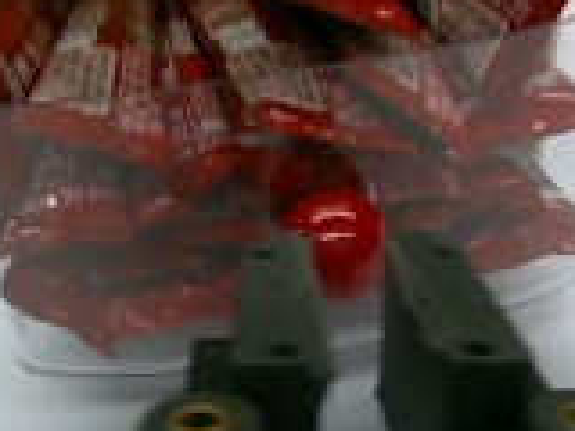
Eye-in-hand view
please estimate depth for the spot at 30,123 ~12.9 centimeters
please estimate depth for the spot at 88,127 ~13.0 centimeters
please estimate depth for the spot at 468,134 ~13.9 centimeters
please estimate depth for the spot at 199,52 ~16.5 centimeters
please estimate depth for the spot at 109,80 ~15.1 centimeters
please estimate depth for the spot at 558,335 ~17.8 centimeters
